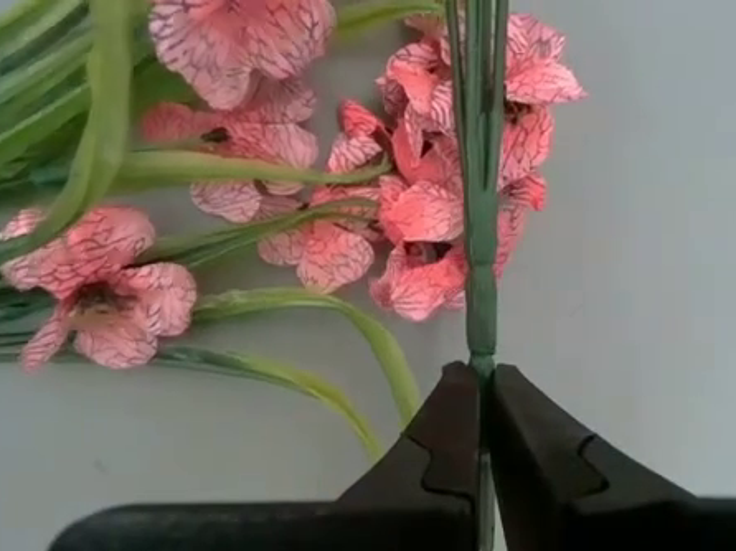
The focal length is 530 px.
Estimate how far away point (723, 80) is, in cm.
14.8
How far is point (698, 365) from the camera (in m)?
0.151
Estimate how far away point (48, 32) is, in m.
0.109
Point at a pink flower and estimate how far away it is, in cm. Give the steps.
Location: (124, 306)
Opposite edges: (57, 239), (134, 364)
Apparent span = sqrt((134 - 57)^2 + (364 - 239)^2) = 147 px
Actual span ≈ 2.9 cm
Depth = focal length * actual span / apparent span = 530 * 2.9 / 147 = 10.5 cm
